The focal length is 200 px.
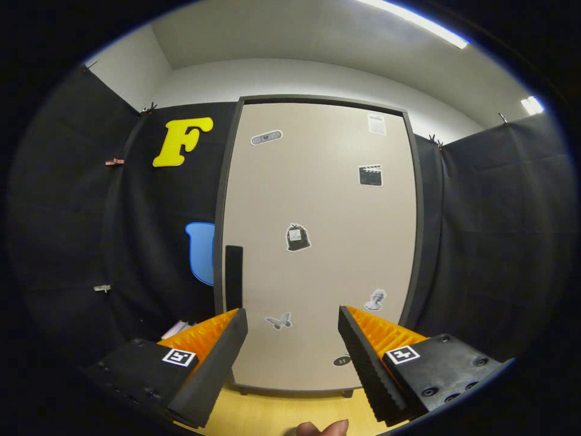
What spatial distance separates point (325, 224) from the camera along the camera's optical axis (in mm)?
321

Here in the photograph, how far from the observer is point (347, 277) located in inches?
12.28

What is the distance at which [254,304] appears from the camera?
311 millimetres

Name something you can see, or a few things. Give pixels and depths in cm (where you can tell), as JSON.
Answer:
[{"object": "sticker-dotted shoe cabinet door", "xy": [319, 200], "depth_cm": 32.4}, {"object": "ceiling light strip", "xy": [416, 21]}]

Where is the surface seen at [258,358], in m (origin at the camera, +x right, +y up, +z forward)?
(-0.067, -0.330, 0.305)

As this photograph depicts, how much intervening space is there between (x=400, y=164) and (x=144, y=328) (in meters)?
1.21

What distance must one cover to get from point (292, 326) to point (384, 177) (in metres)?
0.35

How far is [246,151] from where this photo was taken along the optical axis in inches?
13.21

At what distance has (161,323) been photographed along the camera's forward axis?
0.65m

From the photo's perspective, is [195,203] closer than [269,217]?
No

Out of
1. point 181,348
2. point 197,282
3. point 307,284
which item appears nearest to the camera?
point 181,348

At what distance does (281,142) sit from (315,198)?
0.13 m

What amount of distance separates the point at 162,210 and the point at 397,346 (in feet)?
3.08

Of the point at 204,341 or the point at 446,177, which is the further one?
the point at 446,177

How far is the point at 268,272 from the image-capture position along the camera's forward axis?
1.035 ft

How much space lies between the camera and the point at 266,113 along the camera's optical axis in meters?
0.34

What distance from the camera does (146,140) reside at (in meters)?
0.78

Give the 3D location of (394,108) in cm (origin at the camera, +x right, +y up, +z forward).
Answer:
(22.3, 27.4, 32.2)
